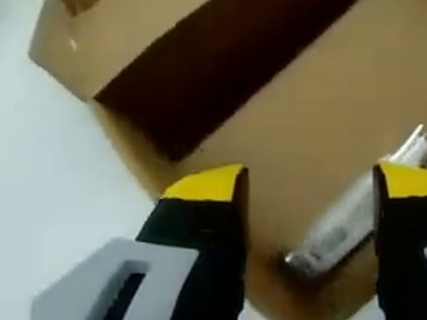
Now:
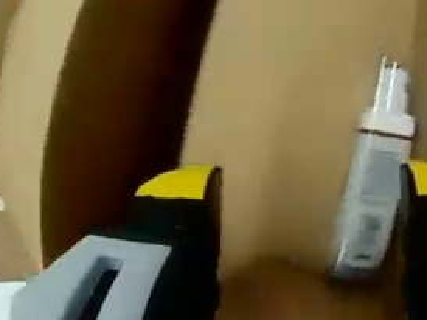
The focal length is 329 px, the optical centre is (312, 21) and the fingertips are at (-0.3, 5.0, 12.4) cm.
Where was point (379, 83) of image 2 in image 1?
[407, 142]
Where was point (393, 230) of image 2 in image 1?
[359, 243]
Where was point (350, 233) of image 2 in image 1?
[318, 235]
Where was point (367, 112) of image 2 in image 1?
[387, 157]
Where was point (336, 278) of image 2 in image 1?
[288, 266]
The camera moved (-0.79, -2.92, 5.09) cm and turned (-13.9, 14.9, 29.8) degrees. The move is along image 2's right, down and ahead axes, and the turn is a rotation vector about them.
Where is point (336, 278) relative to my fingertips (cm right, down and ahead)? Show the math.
Same point in image 1: (288, 266)
Lens distortion: too large to triangulate
Estimated depth: about 14.2 cm
Right of the camera: about 1.3 cm
Down from the camera: about 14.4 cm
Offset = (right, down, depth) - fingertips = (1.3, 14.4, 14.2) - (-0.3, 5.0, 12.4) = (1.6, 9.4, 1.8) cm
Would the fingertips close on that exact spot? no
